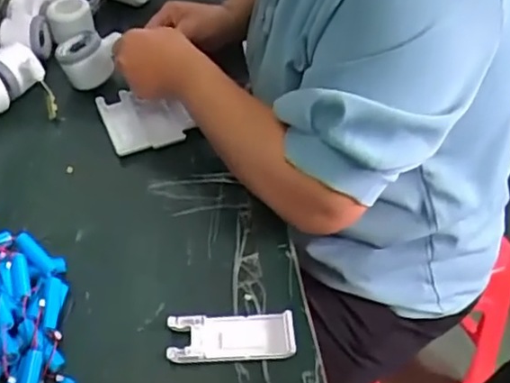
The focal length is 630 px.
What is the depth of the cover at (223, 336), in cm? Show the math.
Endpoints: (166, 349), (295, 342)
Physical size ≈ 10.8 cm
Size in pixels = √((295 - 166)² + (349 - 342)²) = 129 px
Distance = focal length · physical size / size in pixels = 630 · 10.8 / 129 = 52.7 cm
